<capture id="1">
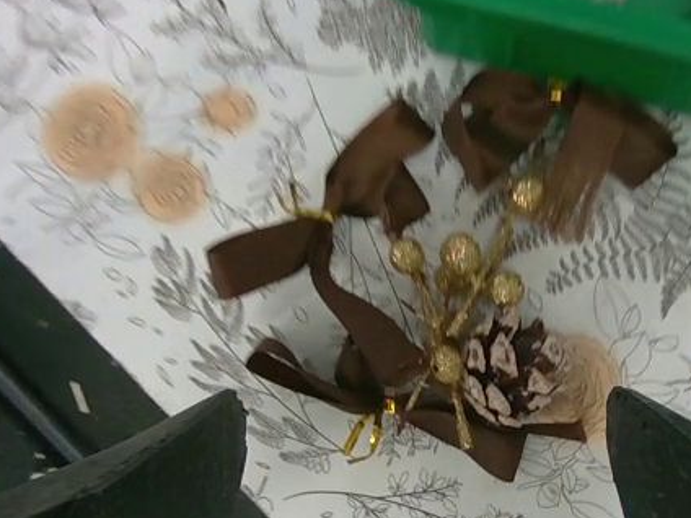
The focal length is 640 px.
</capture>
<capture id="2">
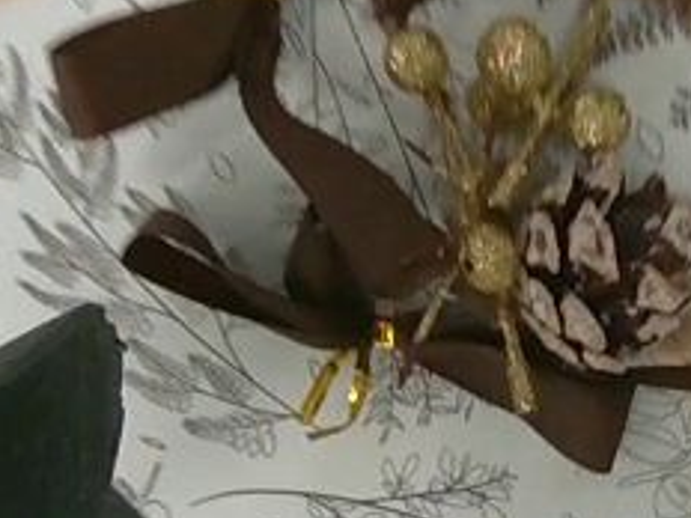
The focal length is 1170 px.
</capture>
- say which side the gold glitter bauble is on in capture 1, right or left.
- right
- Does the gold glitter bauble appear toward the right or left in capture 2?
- right
